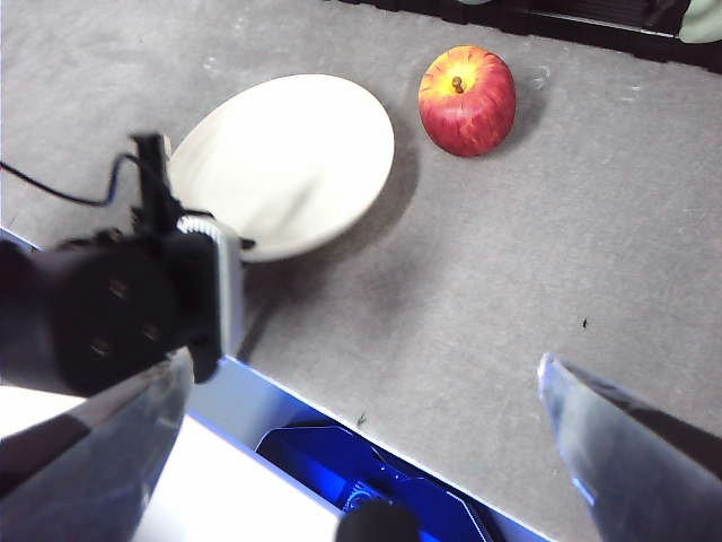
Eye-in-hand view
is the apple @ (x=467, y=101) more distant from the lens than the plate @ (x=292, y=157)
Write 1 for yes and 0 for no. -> 0
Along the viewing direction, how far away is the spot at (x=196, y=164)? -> About 0.475 metres from the camera.
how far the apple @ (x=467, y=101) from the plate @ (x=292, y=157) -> ~0.174 metres
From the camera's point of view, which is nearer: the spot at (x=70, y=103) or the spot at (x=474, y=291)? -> I'd say the spot at (x=474, y=291).
